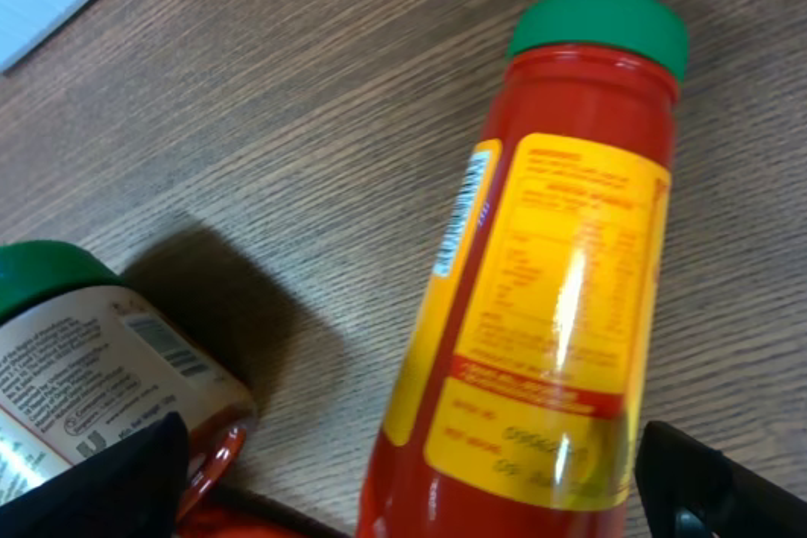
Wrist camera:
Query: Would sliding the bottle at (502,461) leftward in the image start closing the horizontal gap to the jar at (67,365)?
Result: yes
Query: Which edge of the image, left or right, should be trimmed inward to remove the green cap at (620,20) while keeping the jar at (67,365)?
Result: right
